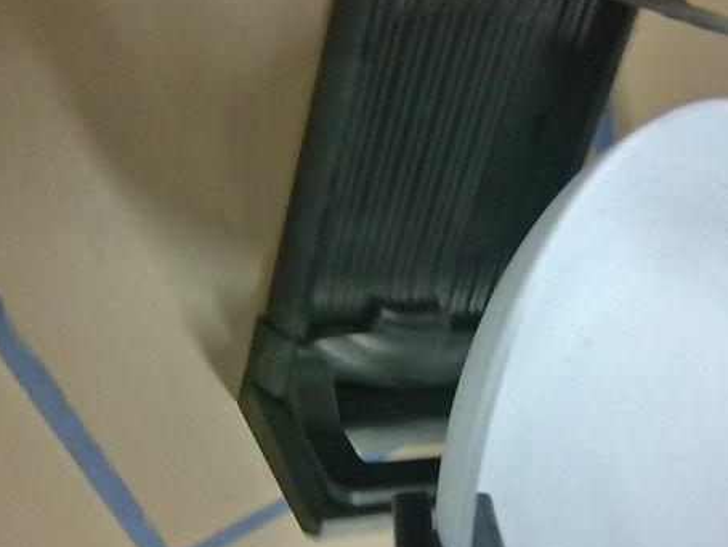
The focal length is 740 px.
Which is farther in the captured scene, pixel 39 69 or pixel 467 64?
pixel 467 64

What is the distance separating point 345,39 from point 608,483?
0.150m

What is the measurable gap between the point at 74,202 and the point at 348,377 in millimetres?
110

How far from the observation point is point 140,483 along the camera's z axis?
0.280m

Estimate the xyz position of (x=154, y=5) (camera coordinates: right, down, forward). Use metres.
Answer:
(-0.060, -0.077, 0.215)

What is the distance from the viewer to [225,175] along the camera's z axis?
0.800 feet

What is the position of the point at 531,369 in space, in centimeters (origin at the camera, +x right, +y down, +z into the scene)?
(4.0, 2.3, 17.8)

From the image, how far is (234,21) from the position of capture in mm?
226

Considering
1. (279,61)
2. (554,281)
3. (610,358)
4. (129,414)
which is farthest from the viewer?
(129,414)

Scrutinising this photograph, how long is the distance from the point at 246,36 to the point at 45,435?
0.148 meters

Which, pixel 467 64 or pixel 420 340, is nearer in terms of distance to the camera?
pixel 467 64

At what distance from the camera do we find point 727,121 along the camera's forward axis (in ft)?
0.609

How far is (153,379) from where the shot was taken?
0.863 feet

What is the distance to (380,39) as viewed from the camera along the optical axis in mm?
229

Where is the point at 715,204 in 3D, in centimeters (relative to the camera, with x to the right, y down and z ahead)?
(9.5, -1.9, 19.9)

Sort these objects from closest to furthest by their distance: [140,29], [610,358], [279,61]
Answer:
[610,358] < [140,29] < [279,61]

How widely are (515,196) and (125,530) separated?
0.639 ft

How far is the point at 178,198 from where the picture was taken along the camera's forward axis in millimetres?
241

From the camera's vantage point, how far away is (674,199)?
19.1cm

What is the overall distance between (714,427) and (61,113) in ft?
0.705

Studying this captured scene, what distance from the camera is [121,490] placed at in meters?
0.277

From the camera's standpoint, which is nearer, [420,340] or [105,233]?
[105,233]

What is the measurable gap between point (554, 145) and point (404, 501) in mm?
165
